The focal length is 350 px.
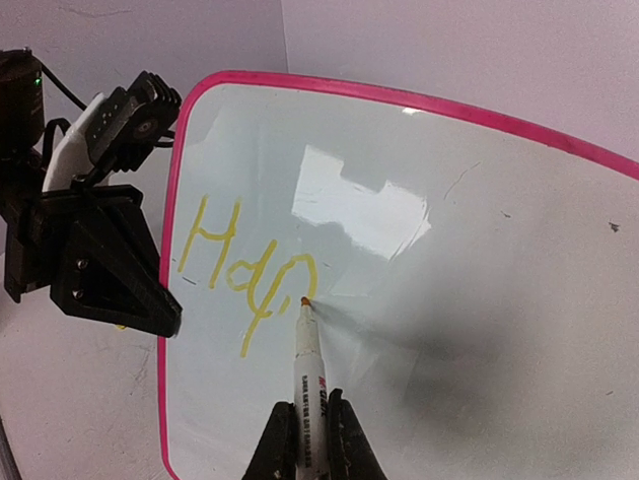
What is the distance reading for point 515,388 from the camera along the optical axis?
0.12 metres

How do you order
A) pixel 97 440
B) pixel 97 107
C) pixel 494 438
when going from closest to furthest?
pixel 494 438
pixel 97 107
pixel 97 440

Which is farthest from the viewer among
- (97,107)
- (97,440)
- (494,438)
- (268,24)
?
(268,24)

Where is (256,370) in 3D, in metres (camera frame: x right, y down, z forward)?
(-0.030, 0.063, 0.158)

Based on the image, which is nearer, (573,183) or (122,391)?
(573,183)

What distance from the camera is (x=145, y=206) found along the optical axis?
18.60 inches

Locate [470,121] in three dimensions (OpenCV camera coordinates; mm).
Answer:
(52, -40, 107)

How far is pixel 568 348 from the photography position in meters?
0.11

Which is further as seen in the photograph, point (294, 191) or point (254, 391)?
point (254, 391)

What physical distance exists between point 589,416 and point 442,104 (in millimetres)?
141

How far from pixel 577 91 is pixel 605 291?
390mm

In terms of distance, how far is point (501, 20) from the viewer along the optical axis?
1.170 feet

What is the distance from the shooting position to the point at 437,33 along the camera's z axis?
44.1 cm

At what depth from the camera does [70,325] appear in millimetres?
337

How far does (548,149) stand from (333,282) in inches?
3.71

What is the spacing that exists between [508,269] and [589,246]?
3.3 cm

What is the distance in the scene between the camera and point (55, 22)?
34.0 centimetres

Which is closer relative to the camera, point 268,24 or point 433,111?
point 433,111

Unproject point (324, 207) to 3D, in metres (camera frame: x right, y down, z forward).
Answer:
(0.002, -0.012, 0.132)

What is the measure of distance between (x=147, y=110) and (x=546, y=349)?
0.20 metres

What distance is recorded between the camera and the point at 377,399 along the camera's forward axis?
0.450ft

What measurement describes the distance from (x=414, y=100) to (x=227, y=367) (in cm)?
14.7

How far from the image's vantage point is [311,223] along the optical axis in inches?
5.33
